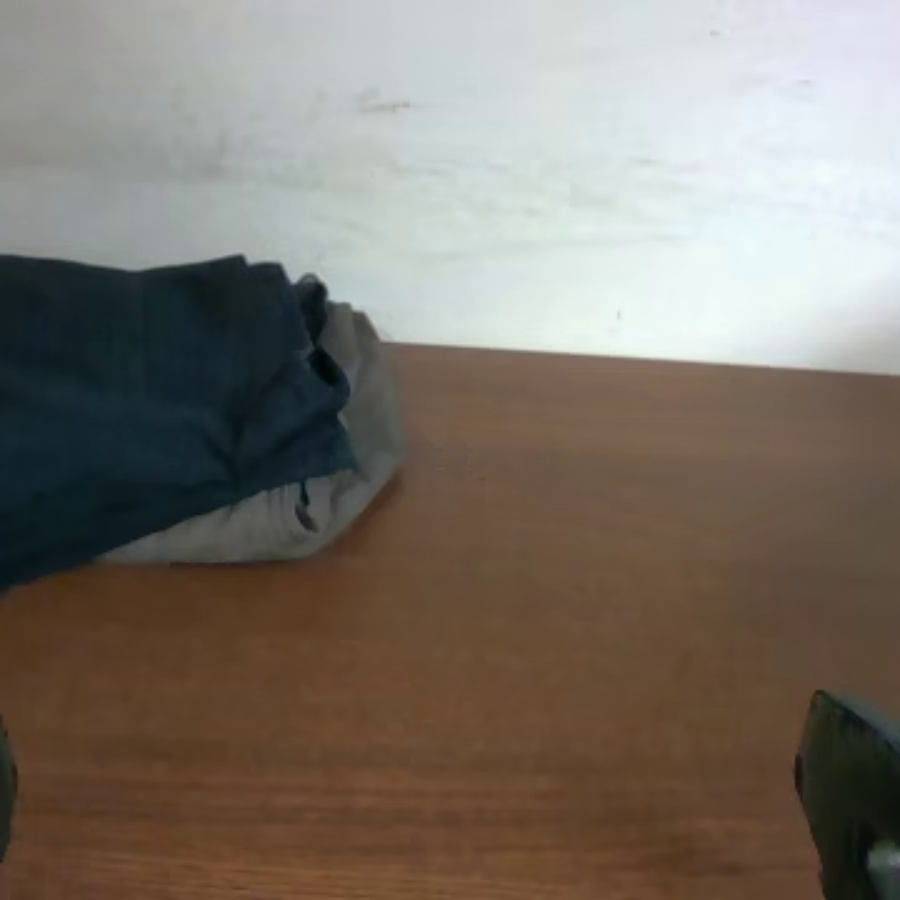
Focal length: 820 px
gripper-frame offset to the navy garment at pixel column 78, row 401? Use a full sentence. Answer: The TCP reaches the navy garment at pixel column 78, row 401 after a tool-frame translation of 164 mm to the left, 81 mm down and 299 mm forward.
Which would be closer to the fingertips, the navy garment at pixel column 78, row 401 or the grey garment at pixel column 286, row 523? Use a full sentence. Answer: Of the navy garment at pixel column 78, row 401 and the grey garment at pixel column 286, row 523, the fingers are closer to the grey garment.
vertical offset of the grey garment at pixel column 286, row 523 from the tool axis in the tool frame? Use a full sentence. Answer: The TCP, moving up or down in gripper coordinates to center on the grey garment at pixel column 286, row 523, needs to go 119 mm down.
